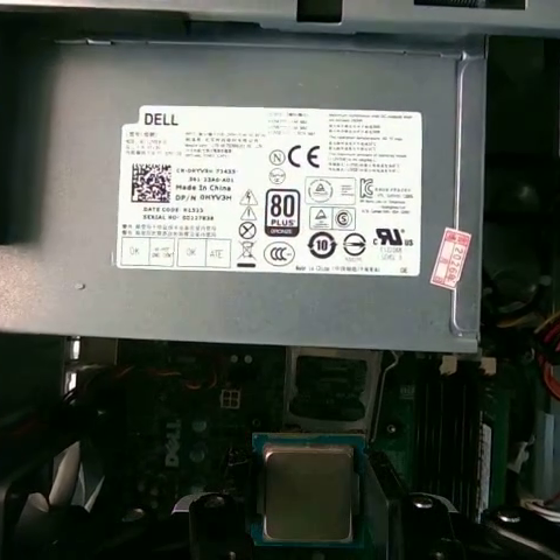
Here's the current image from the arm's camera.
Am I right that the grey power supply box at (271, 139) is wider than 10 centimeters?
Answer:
no
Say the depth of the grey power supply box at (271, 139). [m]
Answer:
0.118 meters
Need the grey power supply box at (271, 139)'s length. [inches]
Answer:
4.8 inches
